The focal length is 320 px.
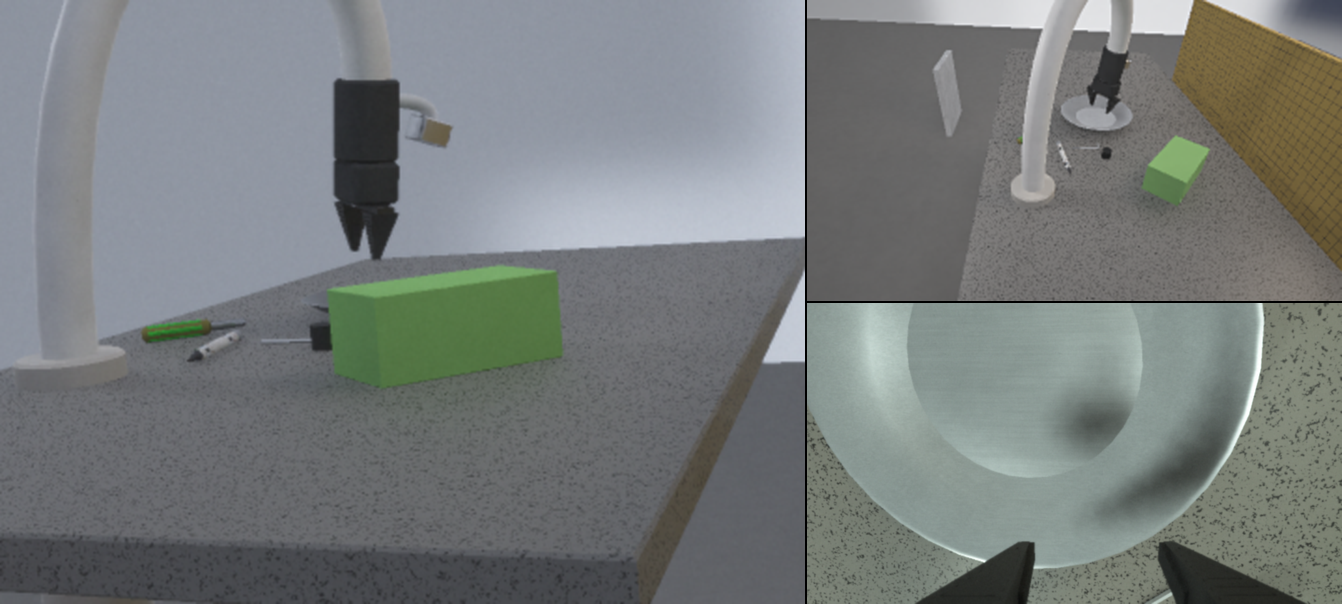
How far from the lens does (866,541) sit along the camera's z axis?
21.1 centimetres

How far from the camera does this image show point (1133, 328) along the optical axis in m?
0.147

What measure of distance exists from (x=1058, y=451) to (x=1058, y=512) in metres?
0.033

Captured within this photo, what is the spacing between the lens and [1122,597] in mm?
202

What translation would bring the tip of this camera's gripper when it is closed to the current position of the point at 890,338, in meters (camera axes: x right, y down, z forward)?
(-0.098, -0.091, 0.047)

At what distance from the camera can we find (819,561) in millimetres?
222

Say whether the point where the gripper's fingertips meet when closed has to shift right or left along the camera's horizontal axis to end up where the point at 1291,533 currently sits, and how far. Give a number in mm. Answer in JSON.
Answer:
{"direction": "right", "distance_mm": 110}

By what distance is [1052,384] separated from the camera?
160 mm

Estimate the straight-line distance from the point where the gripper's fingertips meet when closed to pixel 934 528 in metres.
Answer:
0.104

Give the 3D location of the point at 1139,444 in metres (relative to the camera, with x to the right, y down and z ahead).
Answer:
(0.033, -0.004, 0.160)

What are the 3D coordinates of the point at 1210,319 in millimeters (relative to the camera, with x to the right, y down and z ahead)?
(55, -55, 131)

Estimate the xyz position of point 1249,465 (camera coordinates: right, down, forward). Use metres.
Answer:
(0.090, 0.006, 0.165)

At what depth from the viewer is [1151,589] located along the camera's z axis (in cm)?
19.7

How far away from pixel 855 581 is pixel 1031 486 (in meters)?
0.154

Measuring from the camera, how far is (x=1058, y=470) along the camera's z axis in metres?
0.174

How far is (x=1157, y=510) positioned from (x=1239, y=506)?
52mm

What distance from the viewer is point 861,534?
0.690 ft

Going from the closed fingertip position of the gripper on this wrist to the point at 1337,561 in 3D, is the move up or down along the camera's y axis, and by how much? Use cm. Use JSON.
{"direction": "down", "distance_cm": 2.5}

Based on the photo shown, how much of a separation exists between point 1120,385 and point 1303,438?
3.68 inches

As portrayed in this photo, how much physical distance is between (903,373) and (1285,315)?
0.183 metres

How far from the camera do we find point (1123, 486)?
16.4 cm
